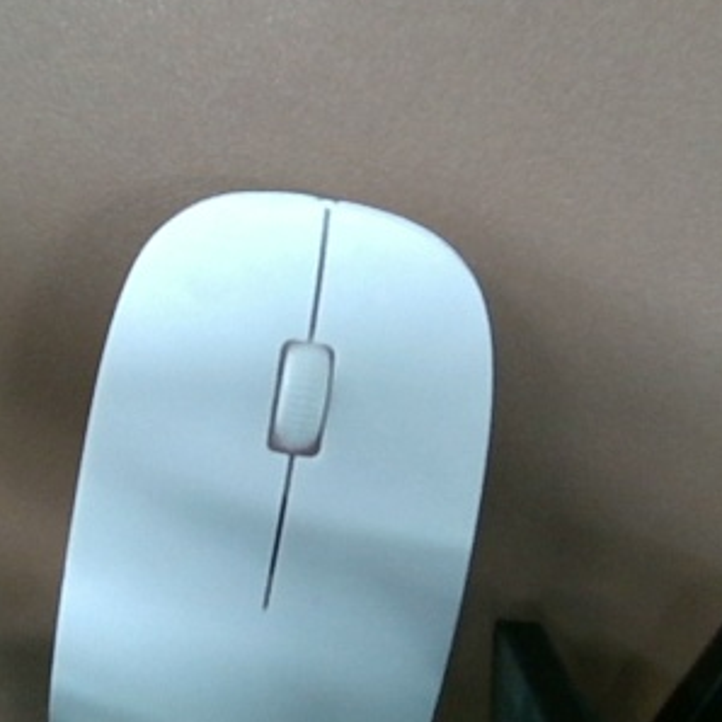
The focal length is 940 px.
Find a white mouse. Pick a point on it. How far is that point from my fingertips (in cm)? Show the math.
Where the fingertips would meet: pixel (217, 641), depth ≈ 16.4 cm
White mouse: pixel (287, 434), depth ≈ 13.7 cm
Forward = object depth - fingertip depth = 13.7 - 16.4 = -2.7 cm
Right of the fingertips ≈ 1.2 cm
Down from the fingertips ≈ -4.1 cm
Distance = sqrt(forward^2 + right^2 + down^2) = sqrt((-2.7)^2 + 1.2^2 + (-4.1)^2) = 5.1 cm
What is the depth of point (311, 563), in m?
0.140
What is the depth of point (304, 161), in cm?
14.6
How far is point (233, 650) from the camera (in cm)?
14.2
